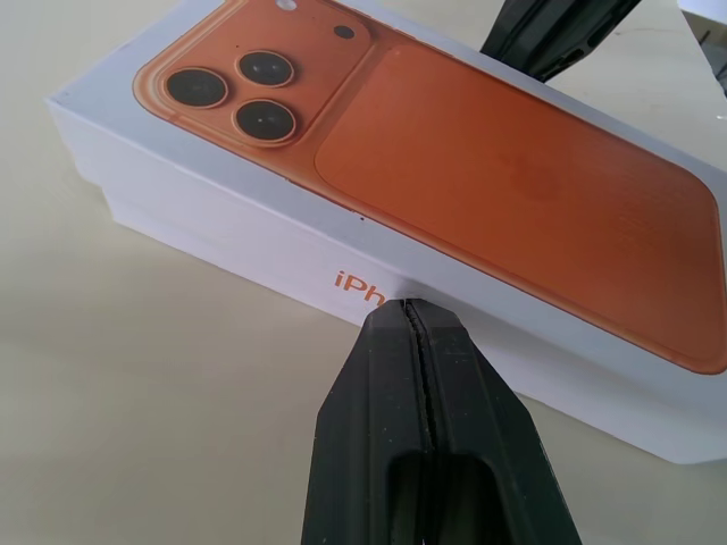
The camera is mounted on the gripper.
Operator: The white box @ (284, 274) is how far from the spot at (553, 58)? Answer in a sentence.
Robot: I'd say 11.0 cm.
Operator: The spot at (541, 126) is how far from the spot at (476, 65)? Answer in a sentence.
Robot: I'd say 2.8 cm.
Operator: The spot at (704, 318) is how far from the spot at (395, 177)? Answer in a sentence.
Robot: I'd say 7.7 cm.
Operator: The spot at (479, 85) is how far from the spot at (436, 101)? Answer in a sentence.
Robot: I'd say 1.9 cm.
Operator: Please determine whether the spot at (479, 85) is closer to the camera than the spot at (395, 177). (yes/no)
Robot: no
